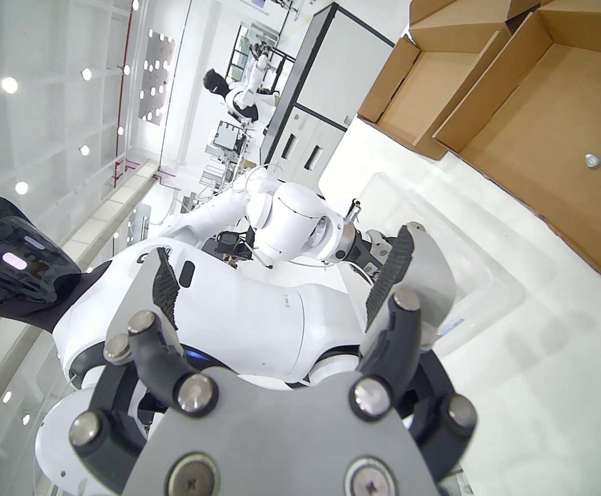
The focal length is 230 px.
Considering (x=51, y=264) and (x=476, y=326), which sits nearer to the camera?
(x=476, y=326)

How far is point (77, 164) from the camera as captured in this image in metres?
4.223

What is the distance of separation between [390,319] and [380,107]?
0.734m

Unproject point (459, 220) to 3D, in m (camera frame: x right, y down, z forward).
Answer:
(0.261, -0.045, 0.390)

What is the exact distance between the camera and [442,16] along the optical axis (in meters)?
0.468

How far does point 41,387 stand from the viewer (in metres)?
3.546

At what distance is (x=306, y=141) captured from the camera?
41.12 inches

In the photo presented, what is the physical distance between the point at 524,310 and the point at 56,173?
6162mm

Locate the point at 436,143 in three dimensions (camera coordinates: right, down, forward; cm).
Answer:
(24.8, -19.1, 42.4)

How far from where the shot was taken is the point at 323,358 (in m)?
0.526

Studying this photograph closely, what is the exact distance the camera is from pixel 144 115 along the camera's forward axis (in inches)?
202.60

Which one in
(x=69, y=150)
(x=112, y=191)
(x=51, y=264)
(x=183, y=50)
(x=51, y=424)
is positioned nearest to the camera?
(x=51, y=424)

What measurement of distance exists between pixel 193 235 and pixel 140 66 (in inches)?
252.97

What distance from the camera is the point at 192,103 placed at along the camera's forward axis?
5.090 m

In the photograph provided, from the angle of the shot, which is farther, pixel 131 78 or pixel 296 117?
pixel 131 78

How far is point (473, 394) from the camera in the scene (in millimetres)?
307

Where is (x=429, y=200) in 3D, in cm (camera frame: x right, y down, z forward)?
(24.4, -9.1, 45.3)

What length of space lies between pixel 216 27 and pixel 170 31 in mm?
976

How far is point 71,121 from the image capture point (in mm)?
3733

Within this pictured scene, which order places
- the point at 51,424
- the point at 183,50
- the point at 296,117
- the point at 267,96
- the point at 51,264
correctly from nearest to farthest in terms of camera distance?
the point at 51,424 < the point at 51,264 < the point at 296,117 < the point at 267,96 < the point at 183,50

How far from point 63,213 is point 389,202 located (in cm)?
628.7

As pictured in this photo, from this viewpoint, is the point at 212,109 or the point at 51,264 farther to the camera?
the point at 212,109

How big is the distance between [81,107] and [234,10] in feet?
11.480
